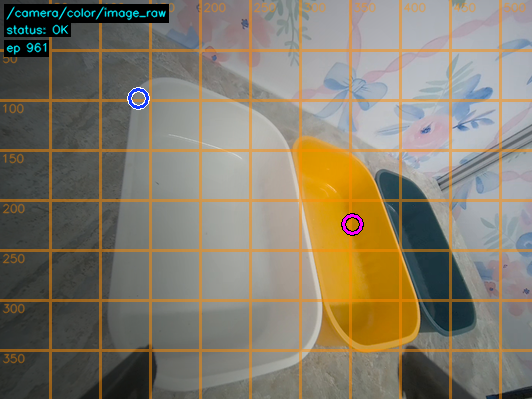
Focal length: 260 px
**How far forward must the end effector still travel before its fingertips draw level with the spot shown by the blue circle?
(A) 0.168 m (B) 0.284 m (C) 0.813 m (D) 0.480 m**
A

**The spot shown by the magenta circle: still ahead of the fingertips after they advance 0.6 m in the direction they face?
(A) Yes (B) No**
B

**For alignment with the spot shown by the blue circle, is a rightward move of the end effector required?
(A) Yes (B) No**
B

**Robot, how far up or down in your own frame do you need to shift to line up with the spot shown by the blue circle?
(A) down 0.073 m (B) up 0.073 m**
B

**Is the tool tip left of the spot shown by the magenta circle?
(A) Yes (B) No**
A

